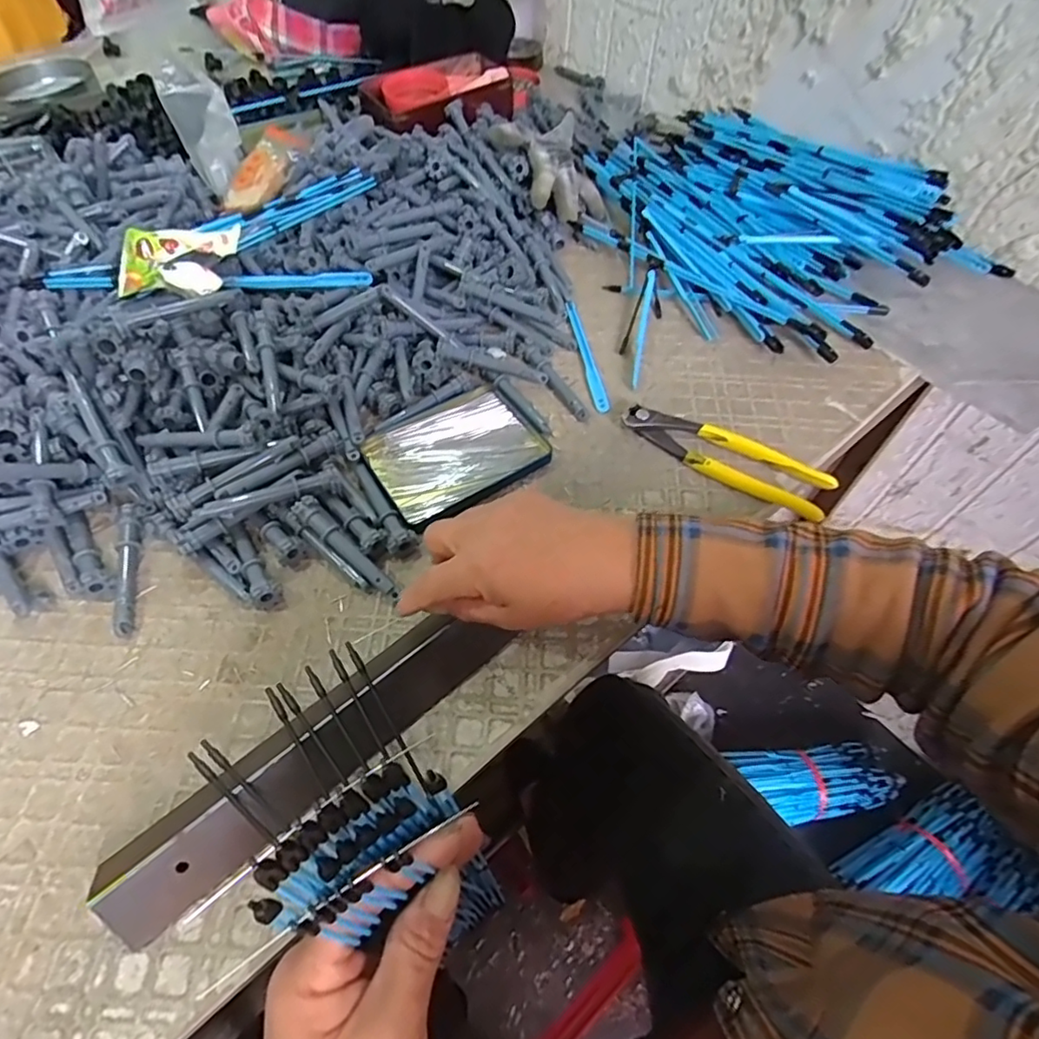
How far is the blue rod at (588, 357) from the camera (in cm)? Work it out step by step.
Edge pixels: (567, 300), (605, 413)
True size parallel to the image plane ≈ 10.8 cm
Size in pixels = √((605 − 567)² + (413 − 300)²) = 119 px
Focal length ≈ 590 px
Depth = focal length × true size ÷ size in pixels = 590 × 10.8 ÷ 119 = 53.5 cm
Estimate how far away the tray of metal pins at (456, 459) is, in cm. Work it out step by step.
Edge pixels: (384, 491), (526, 421)
True size parallel to the image plane ≈ 12.7 cm
Size in pixels = √((526 − 384)² + (491 − 421)²) = 158 px
Depth = focal length × true size ÷ size in pixels = 590 × 12.7 ÷ 158 = 47.4 cm
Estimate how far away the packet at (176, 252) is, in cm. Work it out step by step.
Edge pixels: (120, 256), (237, 250)
True size parallel to the image plane ≈ 9.7 cm
Size in pixels = √((237 − 120)² + (256 − 250)²) = 117 px
Depth = focal length × true size ÷ size in pixels = 590 × 9.7 ÷ 117 = 48.9 cm
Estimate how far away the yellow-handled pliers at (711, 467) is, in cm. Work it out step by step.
Edge pixels: (623, 424), (824, 512)
True size parallel to the image plane ≈ 17.3 cm
Size in pixels = √((824 − 623)² + (512 − 424)²) = 219 px
Depth = focal length × true size ÷ size in pixels = 590 × 17.3 ÷ 219 = 46.6 cm
